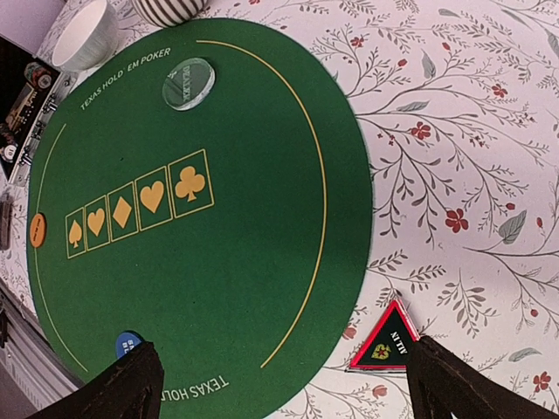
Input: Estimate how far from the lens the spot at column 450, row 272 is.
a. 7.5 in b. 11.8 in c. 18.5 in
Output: a
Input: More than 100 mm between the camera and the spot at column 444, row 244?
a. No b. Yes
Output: b
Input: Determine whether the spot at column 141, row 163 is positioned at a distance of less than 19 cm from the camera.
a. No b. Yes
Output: a
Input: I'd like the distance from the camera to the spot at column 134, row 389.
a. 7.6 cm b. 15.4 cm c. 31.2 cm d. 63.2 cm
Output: a
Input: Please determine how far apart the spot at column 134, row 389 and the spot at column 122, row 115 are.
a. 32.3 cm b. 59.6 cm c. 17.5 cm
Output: a
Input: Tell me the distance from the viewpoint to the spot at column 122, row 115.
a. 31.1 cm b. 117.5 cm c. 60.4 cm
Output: a
